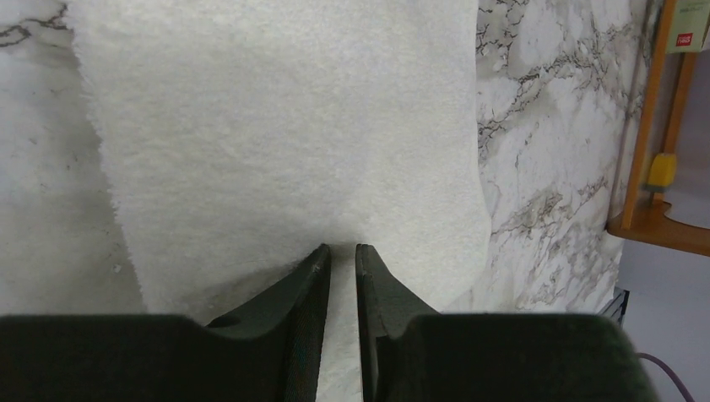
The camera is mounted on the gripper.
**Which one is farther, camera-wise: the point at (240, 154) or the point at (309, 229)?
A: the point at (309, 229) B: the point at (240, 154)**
A

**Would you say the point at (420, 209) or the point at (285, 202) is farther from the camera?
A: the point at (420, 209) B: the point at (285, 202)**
A

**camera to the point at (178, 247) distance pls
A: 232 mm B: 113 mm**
B

